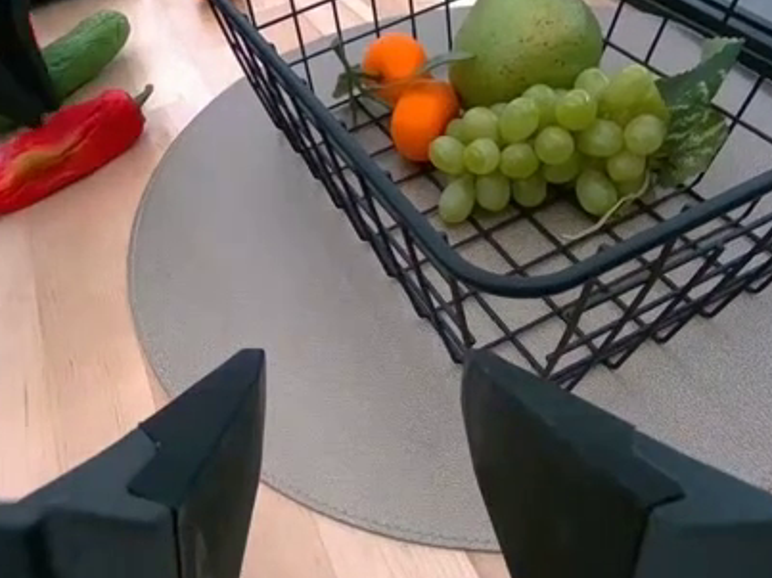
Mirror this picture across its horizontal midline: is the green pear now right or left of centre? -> right
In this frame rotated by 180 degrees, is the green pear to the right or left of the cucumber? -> left
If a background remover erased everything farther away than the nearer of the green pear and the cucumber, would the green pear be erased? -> no
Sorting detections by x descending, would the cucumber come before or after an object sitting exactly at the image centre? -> after
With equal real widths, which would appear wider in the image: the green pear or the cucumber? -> the green pear
